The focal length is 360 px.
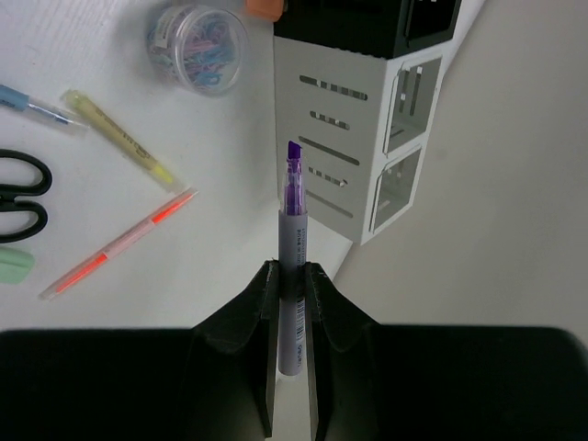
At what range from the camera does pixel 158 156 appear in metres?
0.308

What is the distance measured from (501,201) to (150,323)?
1.760 ft

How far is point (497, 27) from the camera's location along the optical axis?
2.053 feet

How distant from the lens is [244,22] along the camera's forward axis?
31.2cm

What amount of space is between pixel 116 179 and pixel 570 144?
616 mm

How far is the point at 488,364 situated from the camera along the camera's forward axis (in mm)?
31

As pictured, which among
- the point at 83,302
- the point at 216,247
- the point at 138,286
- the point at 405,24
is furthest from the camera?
the point at 216,247

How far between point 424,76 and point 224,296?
337 millimetres

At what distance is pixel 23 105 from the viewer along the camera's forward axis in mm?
216

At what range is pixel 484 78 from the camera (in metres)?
0.620

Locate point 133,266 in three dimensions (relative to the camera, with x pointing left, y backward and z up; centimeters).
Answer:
(14.7, -33.8, -4.5)

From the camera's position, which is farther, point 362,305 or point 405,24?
point 362,305

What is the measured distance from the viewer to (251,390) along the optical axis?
0.064 meters

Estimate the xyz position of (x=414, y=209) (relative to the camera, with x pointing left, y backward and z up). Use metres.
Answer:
(-0.219, -0.640, 0.018)

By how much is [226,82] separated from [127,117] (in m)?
0.080

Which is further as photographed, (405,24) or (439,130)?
(439,130)

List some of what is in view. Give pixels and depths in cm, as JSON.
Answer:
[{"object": "uncapped purple marker", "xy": [292, 230], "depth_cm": 13.4}, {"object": "white container", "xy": [354, 138], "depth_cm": 32.5}]

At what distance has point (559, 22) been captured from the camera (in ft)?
1.891
